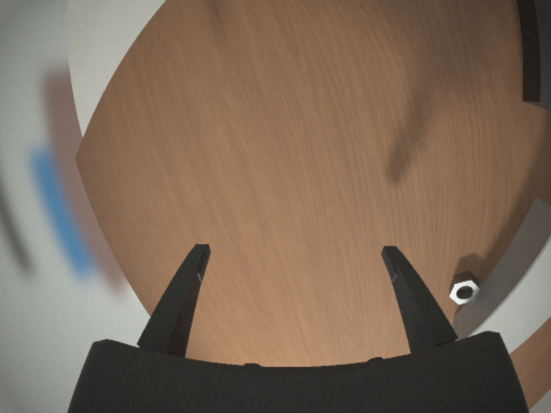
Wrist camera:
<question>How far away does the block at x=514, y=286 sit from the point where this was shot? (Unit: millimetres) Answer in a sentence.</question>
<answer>From the viewpoint of this photo, the block at x=514, y=286 is 73 mm away.</answer>
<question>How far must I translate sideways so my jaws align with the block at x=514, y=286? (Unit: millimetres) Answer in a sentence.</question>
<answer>The side offset from the fingertips to the block at x=514, y=286 works out to 113 mm to the right.</answer>
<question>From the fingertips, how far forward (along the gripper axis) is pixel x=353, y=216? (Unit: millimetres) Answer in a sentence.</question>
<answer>Along the tool axis, pixel x=353, y=216 sits beyond the tool tip by 34 mm.</answer>
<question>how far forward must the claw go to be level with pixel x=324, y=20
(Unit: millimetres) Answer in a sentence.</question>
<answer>Pixel x=324, y=20 lies ahead of the gripper tips, along the gripper axis, by 61 mm.</answer>
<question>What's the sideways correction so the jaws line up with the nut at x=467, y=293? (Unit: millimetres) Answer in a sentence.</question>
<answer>The off-center distance of the nut at x=467, y=293 from the gripper centerline is 118 mm to the right.</answer>
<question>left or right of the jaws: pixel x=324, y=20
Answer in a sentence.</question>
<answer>Horizontally, pixel x=324, y=20 is offset from the gripper to the right.</answer>
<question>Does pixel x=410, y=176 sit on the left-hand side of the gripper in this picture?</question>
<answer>no</answer>
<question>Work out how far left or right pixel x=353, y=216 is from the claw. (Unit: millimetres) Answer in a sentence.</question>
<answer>Lining my fingers up with pixel x=353, y=216 takes a sideways move of 39 mm to the right.</answer>
